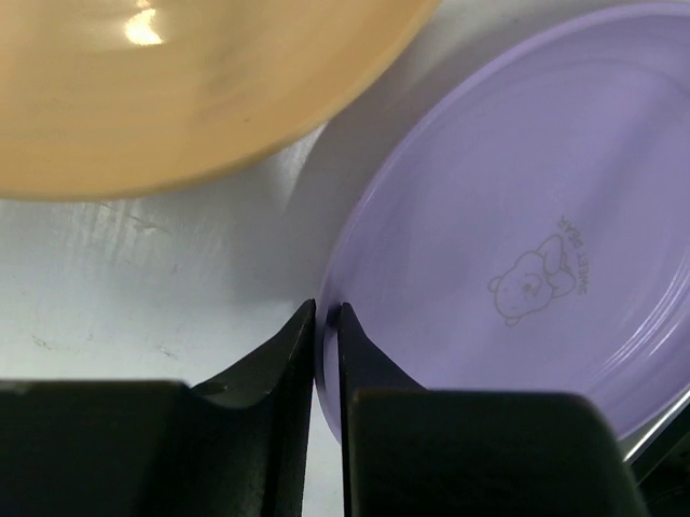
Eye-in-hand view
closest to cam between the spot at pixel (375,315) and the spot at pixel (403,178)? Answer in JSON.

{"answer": "spot at pixel (403,178)"}

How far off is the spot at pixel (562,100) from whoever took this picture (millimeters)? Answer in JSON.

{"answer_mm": 138}

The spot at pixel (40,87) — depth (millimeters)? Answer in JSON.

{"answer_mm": 107}

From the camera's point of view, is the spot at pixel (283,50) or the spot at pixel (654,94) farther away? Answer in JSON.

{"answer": "spot at pixel (654,94)"}

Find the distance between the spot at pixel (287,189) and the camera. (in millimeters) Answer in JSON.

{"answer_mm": 136}

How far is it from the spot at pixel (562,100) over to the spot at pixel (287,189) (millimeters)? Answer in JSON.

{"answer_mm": 95}

